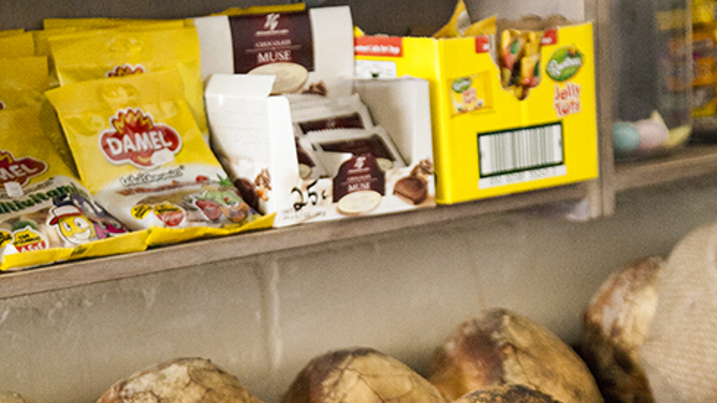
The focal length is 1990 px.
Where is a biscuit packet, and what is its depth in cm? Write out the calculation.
Location: (150, 157)
Endpoints: (65, 84), (226, 233)
Size in pixels = √((226 − 65)² + (233 − 84)²) = 219 px
Real size ≈ 20.4 cm
Depth = focal length × real size / size in pixels = 1990 × 20.4 / 219 = 185.4 cm
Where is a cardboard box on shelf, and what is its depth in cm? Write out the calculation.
Location: (499, 112)
Endpoints: (355, 62), (596, 141)
Size in pixels = √((596 − 355)² + (141 − 62)²) = 254 px
Real size ≈ 25.2 cm
Depth = focal length × real size / size in pixels = 1990 × 25.2 / 254 = 197.4 cm
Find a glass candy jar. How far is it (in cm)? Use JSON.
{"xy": [647, 40], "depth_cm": 212.6}
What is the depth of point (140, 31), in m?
1.902
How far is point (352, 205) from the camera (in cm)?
189.7
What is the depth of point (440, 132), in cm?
193.4
